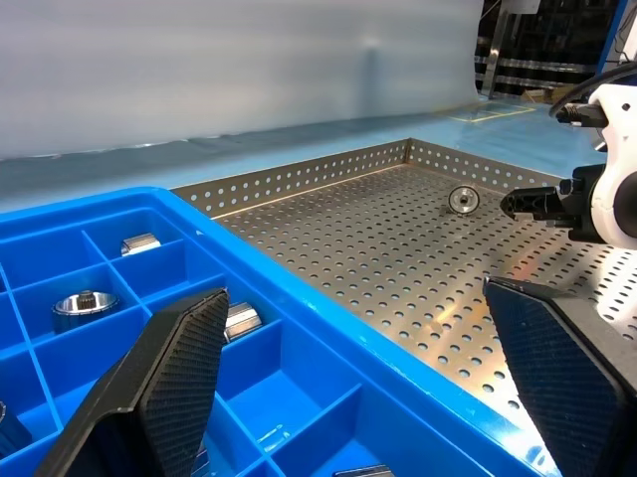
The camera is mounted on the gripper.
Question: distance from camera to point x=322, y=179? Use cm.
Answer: Maybe 50 cm.

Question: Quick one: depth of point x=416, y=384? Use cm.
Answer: It's 15 cm away.

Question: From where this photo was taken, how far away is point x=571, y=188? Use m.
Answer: It's 0.31 m away.

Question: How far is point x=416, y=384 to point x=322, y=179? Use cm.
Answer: Close to 38 cm.

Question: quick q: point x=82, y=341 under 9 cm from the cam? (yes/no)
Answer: No

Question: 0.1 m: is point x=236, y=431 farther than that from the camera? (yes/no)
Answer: Yes

